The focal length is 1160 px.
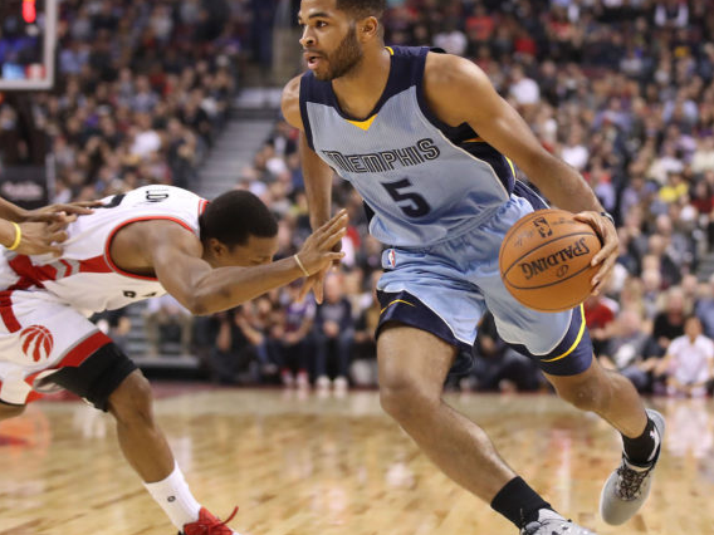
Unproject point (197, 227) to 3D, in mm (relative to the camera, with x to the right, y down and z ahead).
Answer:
(-557, -139, 4039)

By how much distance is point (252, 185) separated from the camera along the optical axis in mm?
15093

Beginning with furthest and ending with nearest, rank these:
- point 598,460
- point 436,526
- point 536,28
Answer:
point 536,28 → point 598,460 → point 436,526

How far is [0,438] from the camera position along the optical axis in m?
7.60

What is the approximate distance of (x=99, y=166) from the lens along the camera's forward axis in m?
15.7

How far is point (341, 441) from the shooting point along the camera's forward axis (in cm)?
783

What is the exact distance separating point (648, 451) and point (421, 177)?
54.7 inches

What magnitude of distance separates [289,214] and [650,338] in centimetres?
453

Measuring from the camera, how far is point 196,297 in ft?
11.6

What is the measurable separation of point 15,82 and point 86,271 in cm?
453

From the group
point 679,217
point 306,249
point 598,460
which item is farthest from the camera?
point 679,217

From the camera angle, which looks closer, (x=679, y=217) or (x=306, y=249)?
(x=306, y=249)

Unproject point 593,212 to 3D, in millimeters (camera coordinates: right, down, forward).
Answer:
(691, -160, 3411)

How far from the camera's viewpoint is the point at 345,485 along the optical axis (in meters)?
5.89

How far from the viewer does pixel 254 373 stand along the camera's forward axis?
1296cm

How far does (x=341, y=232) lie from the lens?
350 cm

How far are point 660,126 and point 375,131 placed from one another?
39.6 ft

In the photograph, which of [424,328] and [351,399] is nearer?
[424,328]

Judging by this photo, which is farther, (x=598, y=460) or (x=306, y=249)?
(x=598, y=460)

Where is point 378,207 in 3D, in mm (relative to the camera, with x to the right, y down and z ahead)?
(77, -211, 4096)

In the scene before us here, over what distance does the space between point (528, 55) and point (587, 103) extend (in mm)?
1508

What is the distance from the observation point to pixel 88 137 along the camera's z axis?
16.4m

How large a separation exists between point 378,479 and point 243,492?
0.82m
